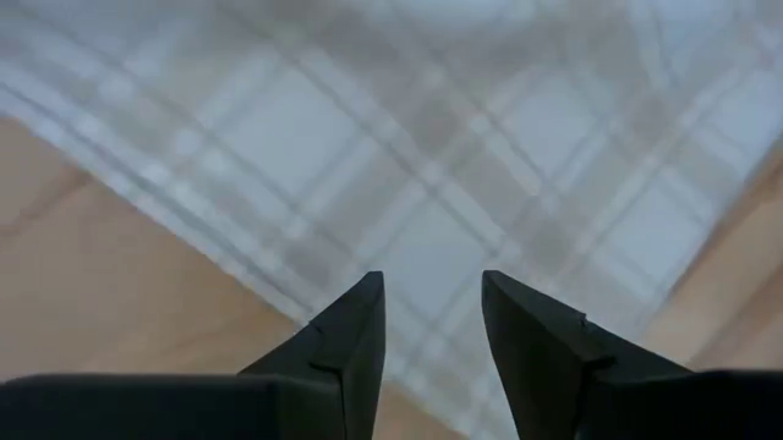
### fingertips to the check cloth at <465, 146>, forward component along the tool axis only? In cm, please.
about 7.2 cm

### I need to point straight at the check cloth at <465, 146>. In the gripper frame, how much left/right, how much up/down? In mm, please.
19 mm to the right, 29 mm up

